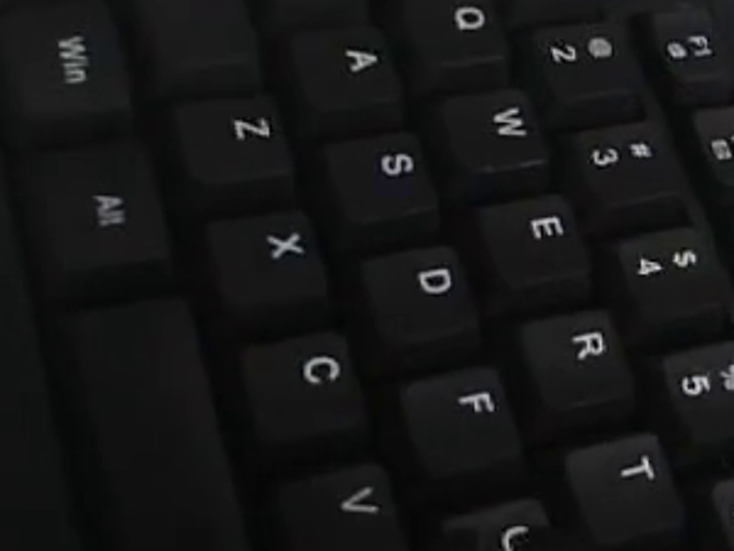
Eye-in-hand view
### What distance is the keyboard at pixel <199, 419> from the camera at, in inches? Tell me briefly.
6.1 inches from the camera.

### Which is nearer to us in this shot, the spot at <686, 20> or the spot at <204, 317>? Answer in a sentence.
The spot at <204, 317> sits closer.

### If you stretched a string from the keyboard at pixel <199, 419> straight to the spot at <243, 57>, how long would it be, in inches? Tell me briefly.
Close to 2.2 inches.

